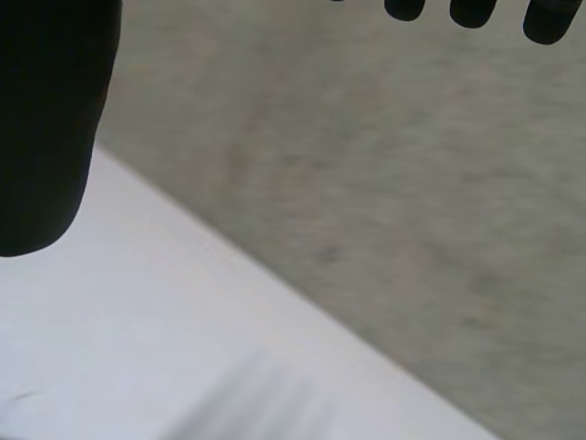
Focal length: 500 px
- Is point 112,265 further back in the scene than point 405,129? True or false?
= False.
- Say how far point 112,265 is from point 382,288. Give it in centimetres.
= 34.1
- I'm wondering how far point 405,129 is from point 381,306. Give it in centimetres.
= 23.7
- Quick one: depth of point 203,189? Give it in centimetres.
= 73.0
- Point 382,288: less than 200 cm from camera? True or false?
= True.
